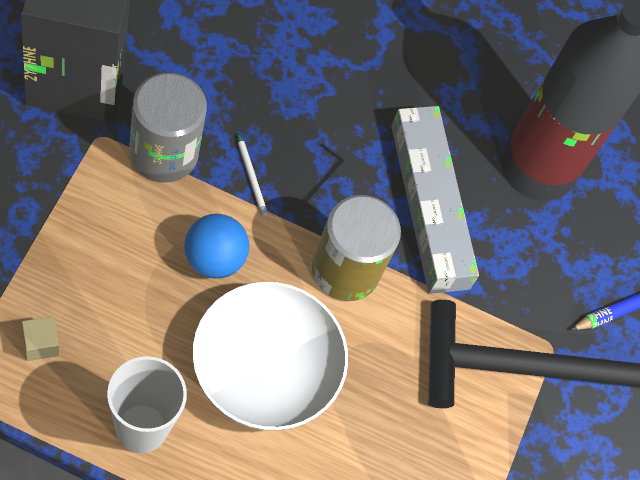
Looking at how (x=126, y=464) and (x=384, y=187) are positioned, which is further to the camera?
(x=384, y=187)

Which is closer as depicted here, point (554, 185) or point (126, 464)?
point (126, 464)

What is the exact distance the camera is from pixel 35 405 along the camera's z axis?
4.598ft

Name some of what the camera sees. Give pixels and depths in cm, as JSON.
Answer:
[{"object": "pen", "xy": [252, 177], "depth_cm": 153.4}, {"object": "box", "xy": [75, 55], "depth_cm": 143.0}]

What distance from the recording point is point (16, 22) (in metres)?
1.576

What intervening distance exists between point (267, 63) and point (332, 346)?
0.350 metres

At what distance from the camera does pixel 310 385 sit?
4.748ft

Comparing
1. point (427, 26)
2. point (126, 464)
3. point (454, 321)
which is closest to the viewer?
point (126, 464)

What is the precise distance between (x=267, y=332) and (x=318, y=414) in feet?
0.374

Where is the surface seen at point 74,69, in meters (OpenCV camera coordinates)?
(-0.250, -0.173, 1.455)

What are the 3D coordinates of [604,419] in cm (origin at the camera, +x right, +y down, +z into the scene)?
(29.7, 18.7, 149.2)

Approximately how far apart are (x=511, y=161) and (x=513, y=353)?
222mm

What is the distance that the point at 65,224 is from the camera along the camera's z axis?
1485mm

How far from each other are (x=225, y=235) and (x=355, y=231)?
132 mm

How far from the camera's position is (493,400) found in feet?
4.857

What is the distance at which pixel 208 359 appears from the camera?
4.702ft

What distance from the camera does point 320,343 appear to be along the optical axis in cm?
146.0

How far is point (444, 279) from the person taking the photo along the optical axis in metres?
1.486
